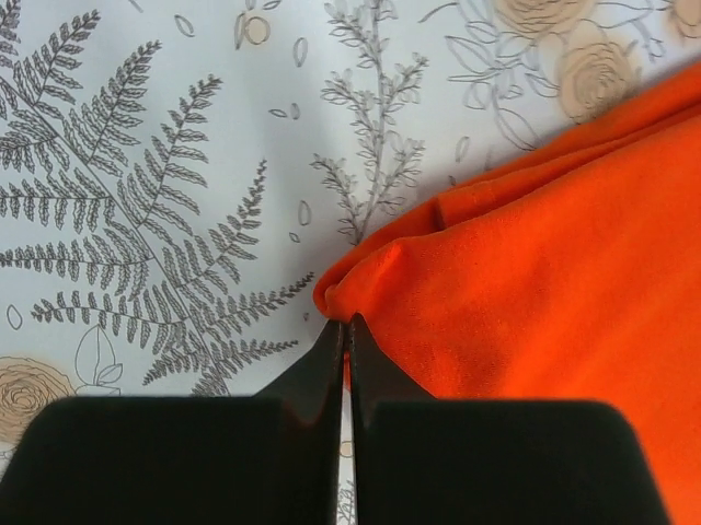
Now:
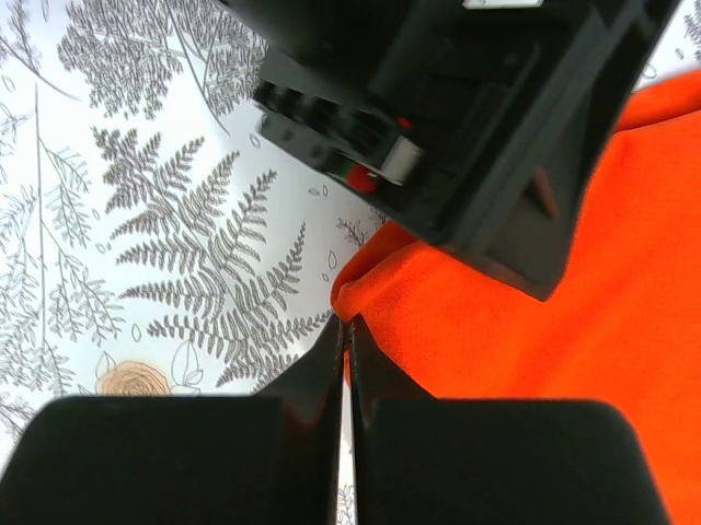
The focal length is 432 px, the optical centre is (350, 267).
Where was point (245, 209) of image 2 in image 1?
[174, 136]
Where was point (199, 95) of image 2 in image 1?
out of view
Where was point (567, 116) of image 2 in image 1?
moved
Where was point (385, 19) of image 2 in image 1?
moved
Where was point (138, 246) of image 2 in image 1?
[3, 190]
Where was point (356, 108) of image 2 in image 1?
moved
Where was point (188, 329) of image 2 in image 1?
[96, 311]
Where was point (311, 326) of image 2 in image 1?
[274, 303]
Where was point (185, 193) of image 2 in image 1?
[74, 106]
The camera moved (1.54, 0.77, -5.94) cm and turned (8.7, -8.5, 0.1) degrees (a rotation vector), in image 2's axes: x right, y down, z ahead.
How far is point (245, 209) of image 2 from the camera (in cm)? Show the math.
Same point in image 1: (174, 136)
Lens distortion: small
With the camera's turn undone = (174, 136) rotated by (-8.7, 8.5, -0.1) degrees = (249, 210)
Parallax in x = 249 - 245 = 4 px, too small to triangulate
Depth by eye: about 20.9 cm
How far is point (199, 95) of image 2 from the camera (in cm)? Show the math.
Same point in image 1: out of view, so can't triangulate
Depth by eye: about 20.0 cm
